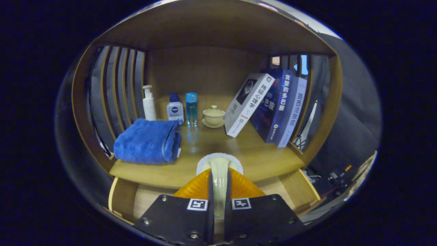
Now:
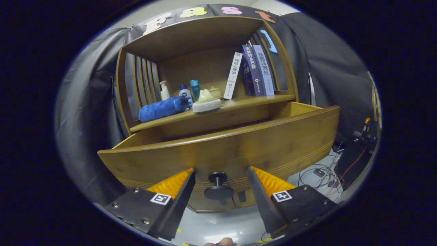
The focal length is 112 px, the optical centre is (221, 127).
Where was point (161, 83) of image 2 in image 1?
[146, 88]
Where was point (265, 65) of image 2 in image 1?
[297, 113]
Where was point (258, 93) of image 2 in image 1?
[269, 140]
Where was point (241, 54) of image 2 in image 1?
[272, 80]
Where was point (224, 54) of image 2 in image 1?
[243, 60]
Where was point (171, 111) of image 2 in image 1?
[159, 162]
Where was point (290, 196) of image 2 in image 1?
on the gripper
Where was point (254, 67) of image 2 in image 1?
[282, 108]
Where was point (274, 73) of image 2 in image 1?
[299, 125]
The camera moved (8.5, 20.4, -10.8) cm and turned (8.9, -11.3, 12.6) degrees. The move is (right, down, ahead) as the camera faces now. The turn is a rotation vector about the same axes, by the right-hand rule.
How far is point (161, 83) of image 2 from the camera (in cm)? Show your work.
Same point in image 1: (146, 88)
Lens distortion: too large to triangulate
Depth by eye ≈ 46.2 cm
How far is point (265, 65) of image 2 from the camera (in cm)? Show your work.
Same point in image 1: (297, 113)
Lens distortion: too large to triangulate
Depth by eye ≈ 32.9 cm
